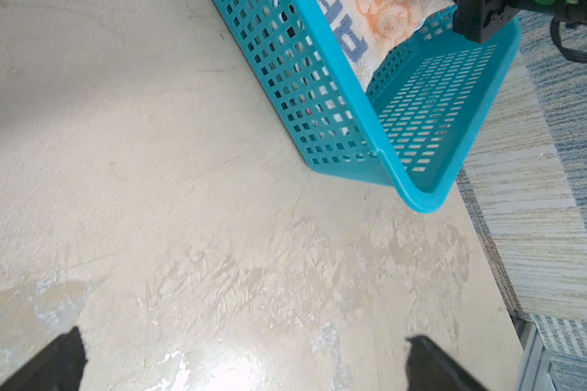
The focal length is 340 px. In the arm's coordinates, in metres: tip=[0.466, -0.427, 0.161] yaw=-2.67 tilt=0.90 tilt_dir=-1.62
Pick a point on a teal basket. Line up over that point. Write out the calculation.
Teal basket: at (302, 91)
Going straight down, the gripper lands at: (119, 309)
Gap right in the image: about 0.104 m
Gap up in the image: about 0.140 m
Image right, in the arm's axes = (cos(yaw), sin(yaw)) = (cos(-2.67), sin(-2.67)) = (-0.891, -0.454)
Image up, in the arm's axes = (-sin(yaw), cos(yaw)) = (0.454, -0.891)
Move = gap right * image right + gap up * image up = 0.104 * (-0.891, -0.454) + 0.140 * (0.454, -0.891) = (-0.029, -0.172) m
New position = tip + move = (0.466, -0.427) + (-0.029, -0.172) = (0.437, -0.599) m
Distance to move = sqrt((-0.029)^2 + (-0.172)^2) = 0.174 m
Lined up before moving (within 0.02 m)? 0.174 >= 0.02, so no
